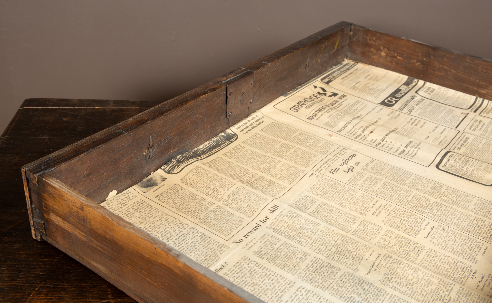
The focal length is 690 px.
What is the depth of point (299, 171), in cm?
116.8
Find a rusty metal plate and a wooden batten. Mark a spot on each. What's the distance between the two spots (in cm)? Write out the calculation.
Rusty metal plate: at (239, 92), depth ≈ 125.2 cm
Wooden batten: at (184, 120), depth ≈ 114.8 cm
Gap in the image plane ≈ 10.6 cm
Depth gap = 125.2 − 114.8 = 10.4 cm
Straight-line distance = √(gap in the image plane² + depth gap²) = √(10.6² + 10.4²) = 14.8 cm
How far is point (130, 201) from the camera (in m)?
1.064
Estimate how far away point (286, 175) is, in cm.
115.9
